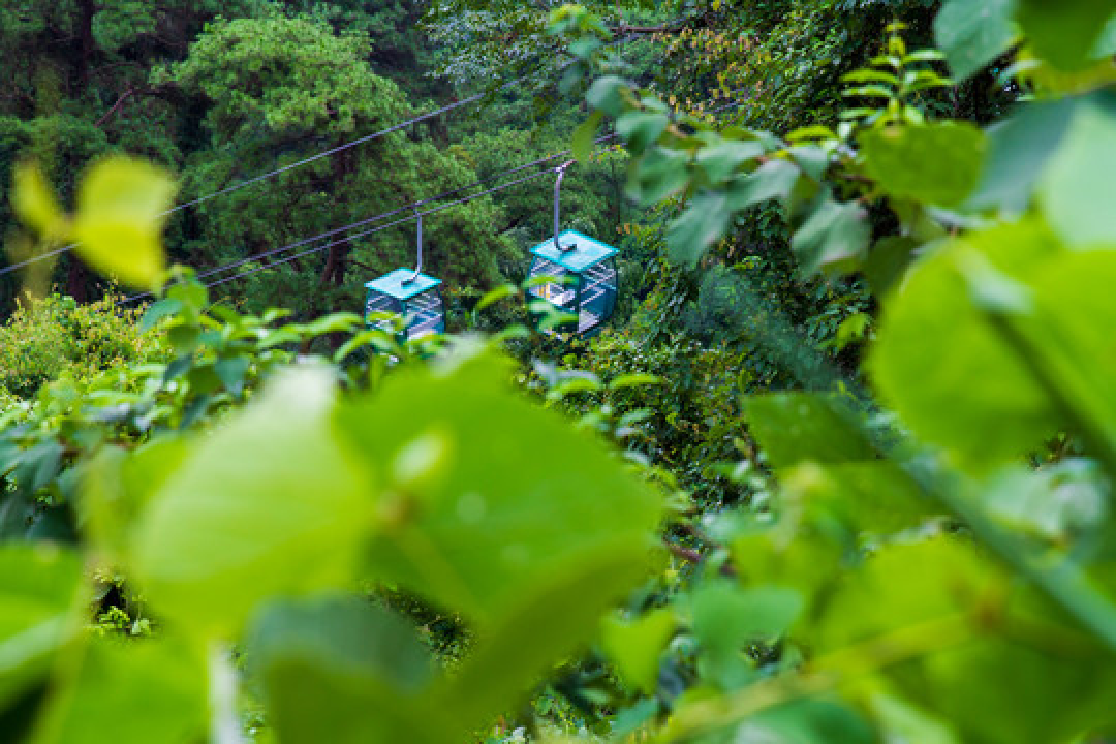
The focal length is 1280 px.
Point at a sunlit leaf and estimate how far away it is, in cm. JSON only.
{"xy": [125, 220], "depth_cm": 55.7}
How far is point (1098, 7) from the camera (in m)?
0.570
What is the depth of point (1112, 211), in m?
0.553
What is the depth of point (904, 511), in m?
0.577
